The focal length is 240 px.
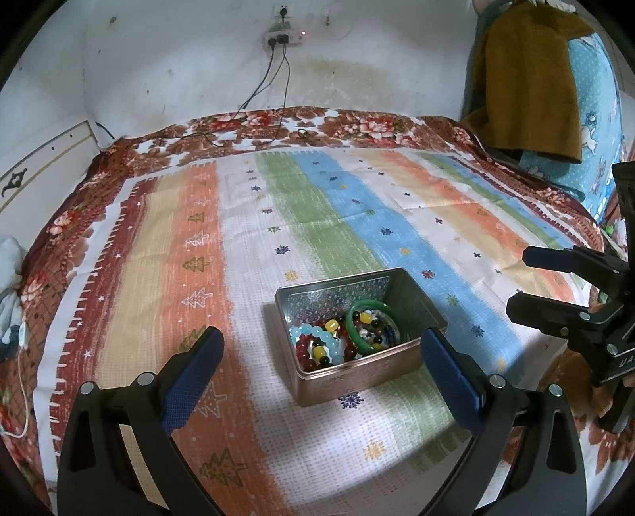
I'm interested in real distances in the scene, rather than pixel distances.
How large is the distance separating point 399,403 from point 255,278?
9.16 inches

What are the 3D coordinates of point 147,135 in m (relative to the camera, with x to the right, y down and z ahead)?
(-0.771, -0.562, 0.768)

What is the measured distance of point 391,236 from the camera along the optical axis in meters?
0.42

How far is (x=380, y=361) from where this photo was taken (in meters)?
0.18

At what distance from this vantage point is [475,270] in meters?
0.36

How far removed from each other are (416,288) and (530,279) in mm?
323

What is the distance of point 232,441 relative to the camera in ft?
0.53

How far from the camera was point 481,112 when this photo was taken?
40.92 inches

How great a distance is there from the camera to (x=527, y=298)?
0.308ft

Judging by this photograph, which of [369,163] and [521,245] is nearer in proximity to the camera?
[521,245]

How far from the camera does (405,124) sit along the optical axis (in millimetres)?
1003

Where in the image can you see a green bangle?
[367,324]

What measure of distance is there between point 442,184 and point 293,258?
0.55 m

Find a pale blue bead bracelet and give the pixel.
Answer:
(317, 338)

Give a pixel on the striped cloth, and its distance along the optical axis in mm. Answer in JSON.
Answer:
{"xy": [326, 222], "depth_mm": 433}

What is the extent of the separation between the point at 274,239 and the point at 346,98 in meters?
1.03

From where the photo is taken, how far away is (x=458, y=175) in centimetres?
74.3

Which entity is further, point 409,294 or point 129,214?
point 129,214

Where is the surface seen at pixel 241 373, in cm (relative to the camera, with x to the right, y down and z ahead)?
(-7.9, 11.0, 21.3)
